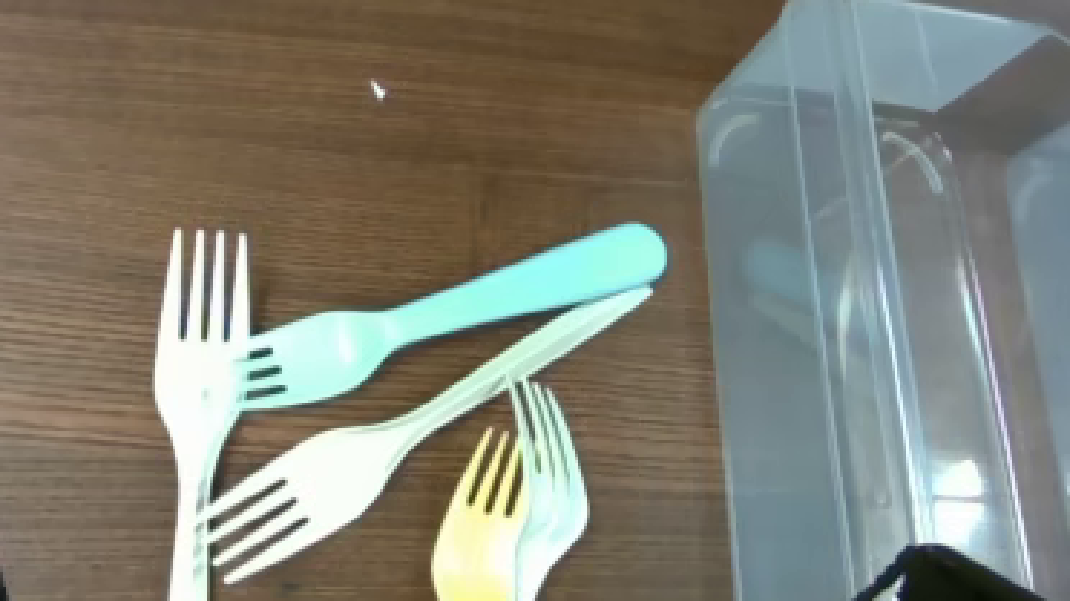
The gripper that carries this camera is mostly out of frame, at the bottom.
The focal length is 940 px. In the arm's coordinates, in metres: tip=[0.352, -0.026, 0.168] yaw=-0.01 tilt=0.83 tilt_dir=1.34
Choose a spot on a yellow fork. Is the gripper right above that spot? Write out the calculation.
Yellow fork: at (476, 544)
Where the gripper would land: (295, 595)
Error right in the image: about 0.052 m
Error up in the image: about 0.015 m
Image right, in the arm's axes = (cos(yaw), sin(yaw)) = (cos(-0.01), sin(-0.01)) = (1.000, -0.010)
Image up, in the arm's axes = (-sin(yaw), cos(yaw)) = (0.010, 1.000)
Move = error right * image right + error up * image up = 0.052 * (1.000, -0.010) + 0.015 * (0.010, 1.000) = (0.052, 0.014) m
Goal = tip + move = (0.352, -0.026) + (0.052, 0.014) = (0.404, -0.012) m
Distance to move = sqrt(0.052^2 + 0.014^2) = 0.054 m
Lined up (within 0.02 m)? 0.054 >= 0.02, so no
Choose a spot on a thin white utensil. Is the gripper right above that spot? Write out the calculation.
Thin white utensil: at (312, 490)
Where the gripper would land: (295, 595)
Error right in the image: about 0.003 m
Error up in the image: about 0.028 m
Image right, in the arm's axes = (cos(yaw), sin(yaw)) = (cos(-0.01), sin(-0.01)) = (1.000, -0.010)
Image up, in the arm's axes = (-sin(yaw), cos(yaw)) = (0.010, 1.000)
Move = error right * image right + error up * image up = 0.003 * (1.000, -0.010) + 0.028 * (0.010, 1.000) = (0.003, 0.028) m
Goal = tip + move = (0.352, -0.026) + (0.003, 0.028) = (0.355, 0.002) m
Distance to move = sqrt(0.003^2 + 0.028^2) = 0.028 m
Lined up (within 0.02 m)? 0.028 >= 0.02, so no
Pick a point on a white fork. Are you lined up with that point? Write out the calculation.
White fork: at (202, 343)
Where the gripper would land: (295, 595)
Error right in the image: about -0.032 m
Error up in the image: about 0.070 m
Image right, in the arm's axes = (cos(yaw), sin(yaw)) = (cos(-0.01), sin(-0.01)) = (1.000, -0.010)
Image up, in the arm's axes = (-sin(yaw), cos(yaw)) = (0.010, 1.000)
Move = error right * image right + error up * image up = -0.032 * (1.000, -0.010) + 0.070 * (0.010, 1.000) = (-0.031, 0.070) m
Goal = tip + move = (0.352, -0.026) + (-0.031, 0.070) = (0.321, 0.044) m
Distance to move = sqrt((-0.031)^2 + 0.070^2) = 0.077 m
Lined up (within 0.02 m)? 0.077 >= 0.02, so no
